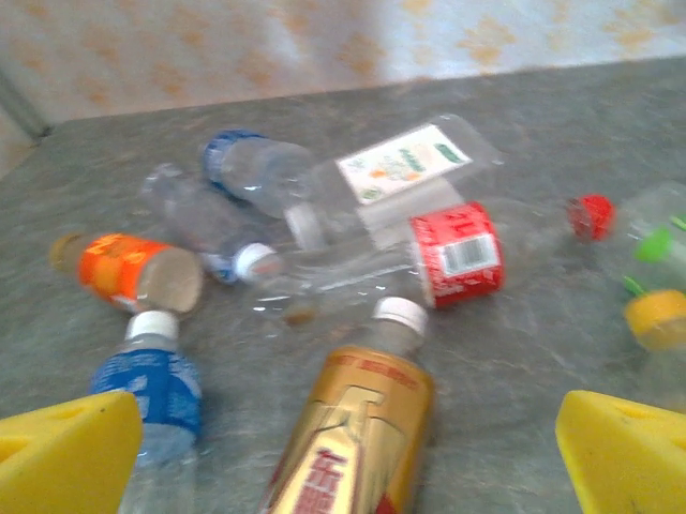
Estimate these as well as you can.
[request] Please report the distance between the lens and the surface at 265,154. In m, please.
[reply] 0.34 m
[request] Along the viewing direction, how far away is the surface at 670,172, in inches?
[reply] 13 in
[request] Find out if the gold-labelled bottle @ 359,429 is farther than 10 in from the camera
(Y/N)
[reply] N
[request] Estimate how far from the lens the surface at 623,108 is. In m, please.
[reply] 0.39 m
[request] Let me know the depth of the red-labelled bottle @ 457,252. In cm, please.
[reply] 25 cm
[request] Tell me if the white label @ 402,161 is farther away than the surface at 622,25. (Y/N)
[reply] N
